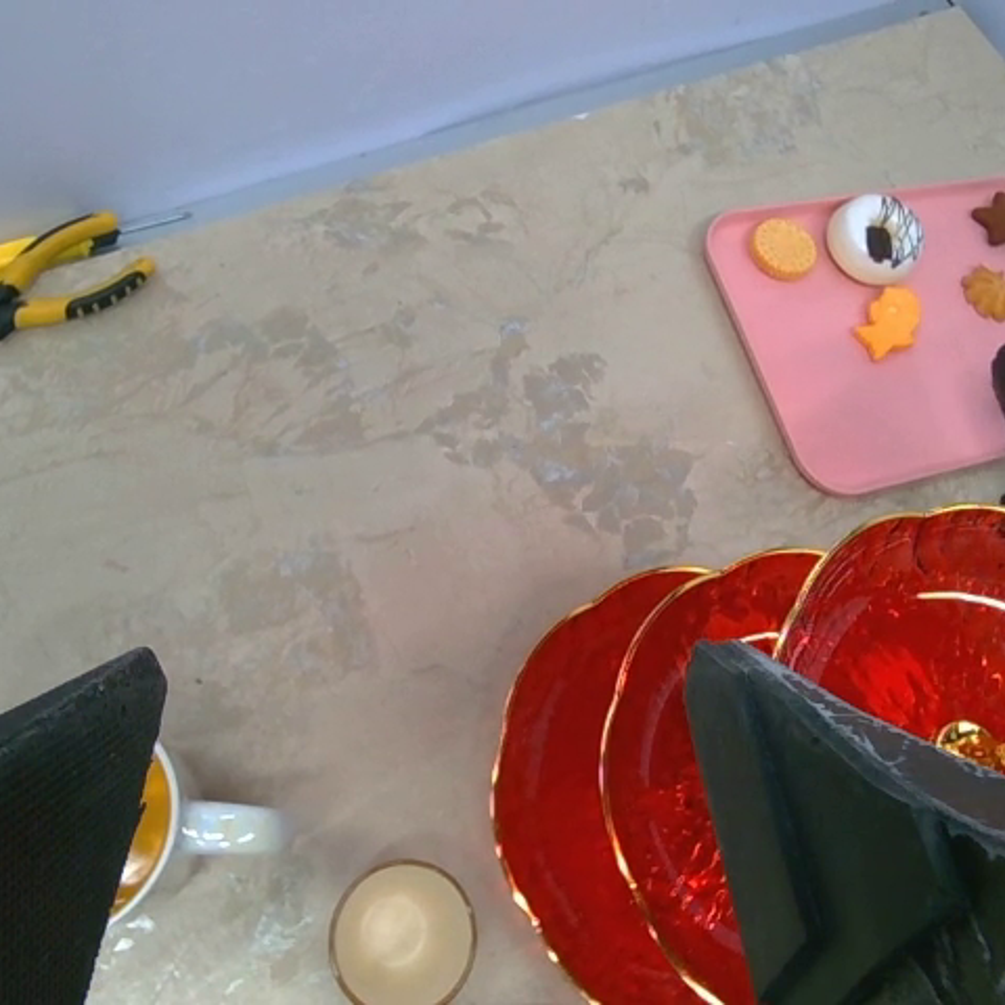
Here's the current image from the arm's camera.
What's the iced doughnut at [876, 231]'s width? Answer in cm. Just the number. 7
Could you tell me how far apart the pink tray at [895, 419] and the iced doughnut at [876, 231] really are? Answer in cm. Just the number. 14
